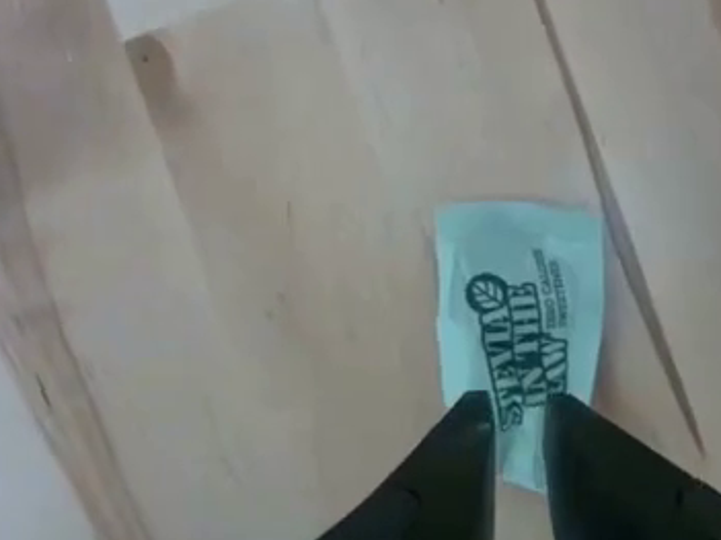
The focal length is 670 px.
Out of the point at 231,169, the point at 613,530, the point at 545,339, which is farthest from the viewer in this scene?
the point at 231,169

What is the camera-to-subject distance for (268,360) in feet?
0.479

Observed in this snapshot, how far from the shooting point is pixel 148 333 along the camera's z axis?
0.151 meters

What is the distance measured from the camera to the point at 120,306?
153 mm

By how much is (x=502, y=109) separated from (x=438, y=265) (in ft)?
0.116

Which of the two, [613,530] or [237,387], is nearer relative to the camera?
[613,530]

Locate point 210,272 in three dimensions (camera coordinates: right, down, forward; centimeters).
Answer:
(-3.1, 0.1, 14.9)

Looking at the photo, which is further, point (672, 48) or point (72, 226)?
point (72, 226)

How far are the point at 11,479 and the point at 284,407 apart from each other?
0.064 metres

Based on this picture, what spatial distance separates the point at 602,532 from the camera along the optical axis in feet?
0.231

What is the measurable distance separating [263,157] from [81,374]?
0.204 feet

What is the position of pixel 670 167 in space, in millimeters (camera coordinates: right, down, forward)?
(64, -21, 130)

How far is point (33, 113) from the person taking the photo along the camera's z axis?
158 millimetres

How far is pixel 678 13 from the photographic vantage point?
13.1cm

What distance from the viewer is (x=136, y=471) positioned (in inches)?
5.95

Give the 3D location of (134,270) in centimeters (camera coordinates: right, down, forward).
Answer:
(-4.8, 0.0, 15.2)

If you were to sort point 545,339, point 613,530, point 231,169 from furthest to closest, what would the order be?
point 231,169
point 545,339
point 613,530

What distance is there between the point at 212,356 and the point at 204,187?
0.036 metres

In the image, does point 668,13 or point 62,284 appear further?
point 62,284

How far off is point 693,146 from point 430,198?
0.182 ft

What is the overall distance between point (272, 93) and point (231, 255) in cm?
3.6

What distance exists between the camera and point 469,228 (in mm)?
135

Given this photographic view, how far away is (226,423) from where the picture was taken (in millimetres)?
147
